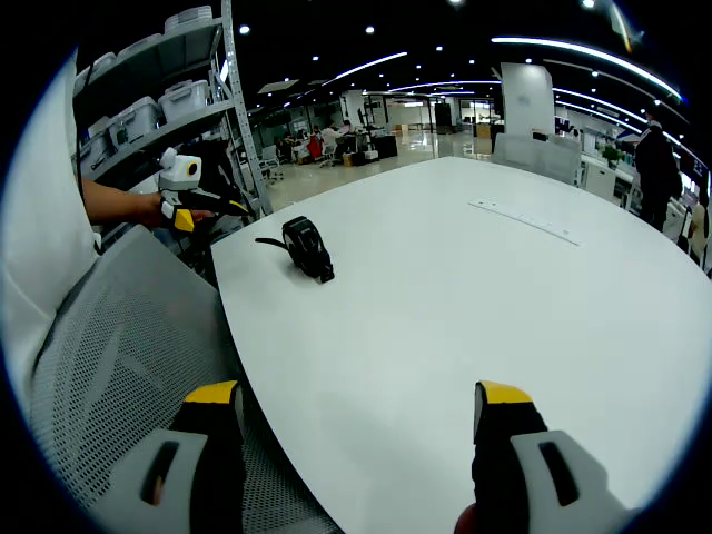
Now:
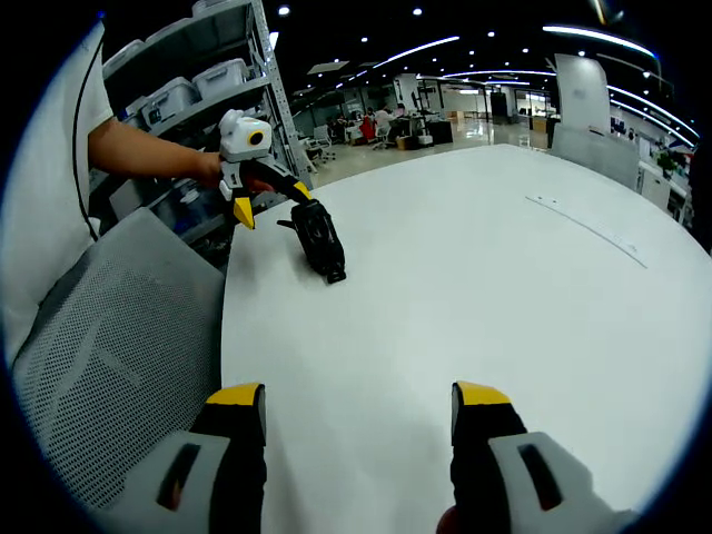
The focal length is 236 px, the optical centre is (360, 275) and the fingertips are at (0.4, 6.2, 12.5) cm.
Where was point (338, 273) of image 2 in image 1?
[328, 274]
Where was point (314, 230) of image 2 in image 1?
[307, 240]
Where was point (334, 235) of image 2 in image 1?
[321, 244]
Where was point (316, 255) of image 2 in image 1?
[307, 261]
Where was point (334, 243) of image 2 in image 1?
[321, 251]
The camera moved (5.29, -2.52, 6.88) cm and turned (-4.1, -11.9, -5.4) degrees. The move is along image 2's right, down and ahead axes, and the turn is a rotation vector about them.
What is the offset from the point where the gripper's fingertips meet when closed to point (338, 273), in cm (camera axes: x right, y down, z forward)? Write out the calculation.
Match in image 1: (328, 274)
Lens distortion: small
Without the rotation = (328, 274) rotated by (4.1, 11.9, 5.4) degrees = (378, 256)
Disparity in x = 378 - 338 = 40 px
Pixels from centre = 378 - 360 = 18 px
Depth = (focal length * move right - pixels from centre * move ahead) / disparity = (236 * 5.29 - 18 * 6.88) / 40 = (1248.44 - 123.84) / 40 = 1124.6 / 40 = 28.1 cm
Right of the camera = (x - centre x) * depth / focal length = (338 - 360) * 28.1 / 236 = -2.6 cm
Down from the camera = (y - centre y) * depth / focal length = (273 - 275) * 28.1 / 236 = -0.2 cm
Offset = (right, down, depth) - fingertips = (-2.6, -0.2, 28.1) - (0.4, 6.2, 12.5) = (-3.0, -6.4, 15.6) cm
If I closed now, would that point be between the fingertips? no
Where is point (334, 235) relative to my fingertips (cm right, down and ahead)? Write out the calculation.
Match in image 1: (321, 244)
Lens distortion: small
Without the rotation = (321, 244) rotated by (4.1, 11.9, 5.4) degrees = (374, 226)
Disparity in x = 374 - 334 = 40 px
Pixels from centre = 374 - 360 = 14 px
Depth = (focal length * move right - pixels from centre * move ahead) / disparity = (236 * 5.29 - 14 * 6.88) / 40 = (1248.44 - 96.32) / 40 = 1152.12 / 40 = 28.8 cm
Right of the camera = (x - centre x) * depth / focal length = (334 - 360) * 28.8 / 236 = -3.2 cm
Down from the camera = (y - centre y) * depth / focal length = (235 - 275) * 28.8 / 236 = -4.9 cm
Offset = (right, down, depth) - fingertips = (-3.2, -4.9, 28.8) - (0.4, 6.2, 12.5) = (-3.6, -11.1, 16.3) cm
If I closed now, would that point be between the fingertips? no
